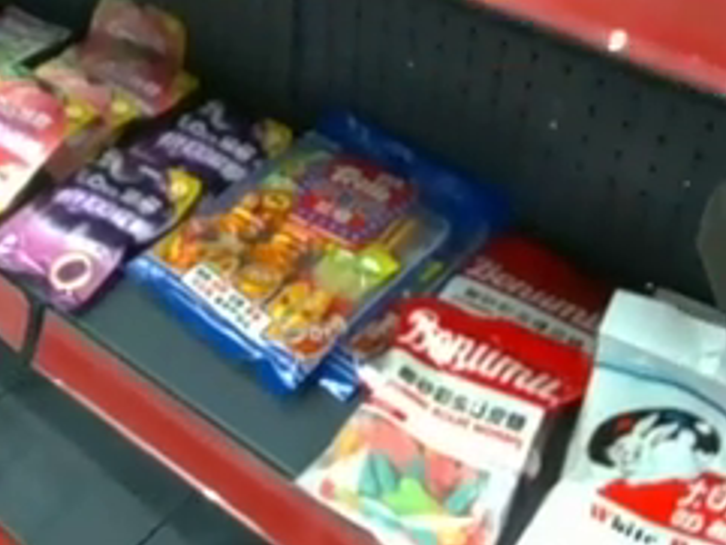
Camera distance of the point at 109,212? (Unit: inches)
29.5 in
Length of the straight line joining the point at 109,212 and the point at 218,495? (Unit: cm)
24.2 cm
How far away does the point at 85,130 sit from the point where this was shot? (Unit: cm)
79.6 cm
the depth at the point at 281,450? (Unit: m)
0.623 m
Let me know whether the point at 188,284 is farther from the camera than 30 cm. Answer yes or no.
yes
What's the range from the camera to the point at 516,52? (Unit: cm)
70.2 cm
